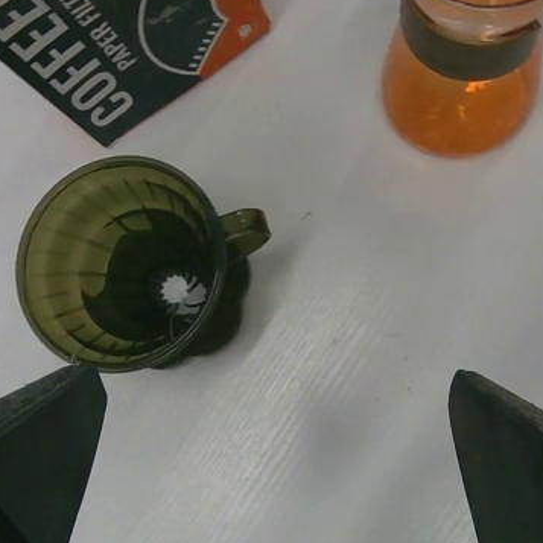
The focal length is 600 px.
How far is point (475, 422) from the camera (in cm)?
12.9
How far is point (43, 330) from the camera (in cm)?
28.4
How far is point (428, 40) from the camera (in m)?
0.262
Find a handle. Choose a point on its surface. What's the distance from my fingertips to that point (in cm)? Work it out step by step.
Where the fingertips would meet: at (274, 376), depth ≈ 15.0 cm
Handle: at (244, 225), depth ≈ 28.9 cm
Forward = object depth - fingertip depth = 28.9 - 15.0 = 13.9 cm
Right of the fingertips ≈ -1.9 cm
Down from the fingertips ≈ -5.8 cm
Straight-line distance = sqrt(forward^2 + right^2 + down^2) = sqrt(13.9^2 + (-1.9)^2 + (-5.8)^2) = 15.2 cm
